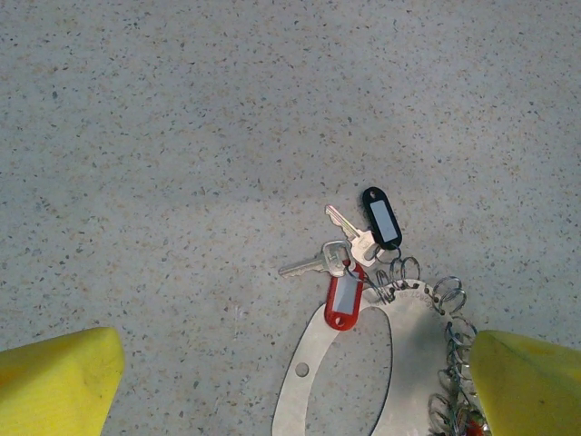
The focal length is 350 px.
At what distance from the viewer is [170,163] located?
0.25 metres

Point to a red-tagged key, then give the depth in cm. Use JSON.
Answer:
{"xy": [345, 295], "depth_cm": 24.5}

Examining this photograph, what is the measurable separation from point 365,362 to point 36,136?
0.27 meters

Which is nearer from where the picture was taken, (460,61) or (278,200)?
(278,200)

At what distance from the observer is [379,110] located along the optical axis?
28.1 centimetres

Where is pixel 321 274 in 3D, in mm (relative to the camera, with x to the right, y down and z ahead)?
(22, 40, 249)

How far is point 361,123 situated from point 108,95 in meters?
0.19

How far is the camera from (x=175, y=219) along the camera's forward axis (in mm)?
240

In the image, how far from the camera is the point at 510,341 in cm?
8.0

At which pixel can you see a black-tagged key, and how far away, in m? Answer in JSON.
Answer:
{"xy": [382, 218], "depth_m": 0.259}

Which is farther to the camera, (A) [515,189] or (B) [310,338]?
(A) [515,189]

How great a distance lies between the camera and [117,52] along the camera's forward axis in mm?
255

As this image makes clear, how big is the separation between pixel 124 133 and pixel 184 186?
5.6 centimetres

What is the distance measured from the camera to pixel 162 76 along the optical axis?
0.26 metres

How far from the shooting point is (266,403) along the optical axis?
22.7 centimetres

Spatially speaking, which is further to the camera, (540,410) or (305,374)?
(305,374)

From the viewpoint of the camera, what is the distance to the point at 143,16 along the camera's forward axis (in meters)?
0.26

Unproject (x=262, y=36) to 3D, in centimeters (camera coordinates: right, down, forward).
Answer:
(-2.2, -14.2, 27.7)

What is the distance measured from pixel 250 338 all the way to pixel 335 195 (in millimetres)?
116
